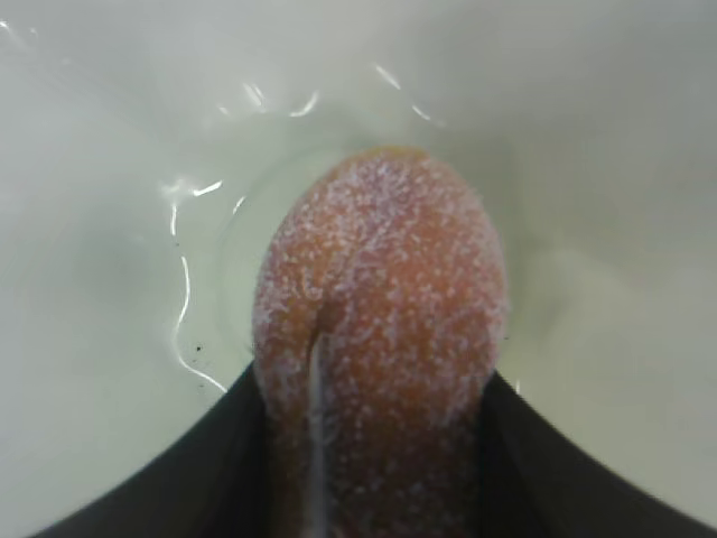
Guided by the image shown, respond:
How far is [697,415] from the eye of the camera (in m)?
0.17

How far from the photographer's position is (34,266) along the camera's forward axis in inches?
6.03

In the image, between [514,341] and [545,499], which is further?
[514,341]

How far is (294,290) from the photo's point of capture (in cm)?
9.3

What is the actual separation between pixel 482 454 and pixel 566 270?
3.32 inches

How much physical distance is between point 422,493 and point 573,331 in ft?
0.31

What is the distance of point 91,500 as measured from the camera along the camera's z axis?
0.19 metres

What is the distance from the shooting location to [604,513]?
0.214ft

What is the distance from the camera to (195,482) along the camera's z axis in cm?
7.2

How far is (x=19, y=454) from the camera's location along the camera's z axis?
193 mm

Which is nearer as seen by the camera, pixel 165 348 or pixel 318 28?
pixel 318 28

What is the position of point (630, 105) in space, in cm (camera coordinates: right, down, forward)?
(7.4, -4.0, 15.1)

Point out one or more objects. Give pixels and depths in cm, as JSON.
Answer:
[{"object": "plate", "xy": [583, 146], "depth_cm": 15.5}]

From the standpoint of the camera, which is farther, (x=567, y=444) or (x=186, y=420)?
(x=186, y=420)

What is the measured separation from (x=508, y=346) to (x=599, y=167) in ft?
0.20

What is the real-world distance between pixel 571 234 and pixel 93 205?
0.14 m

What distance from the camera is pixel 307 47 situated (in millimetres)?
154

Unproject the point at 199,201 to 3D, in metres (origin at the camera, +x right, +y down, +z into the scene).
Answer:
(-0.051, -0.016, 0.175)
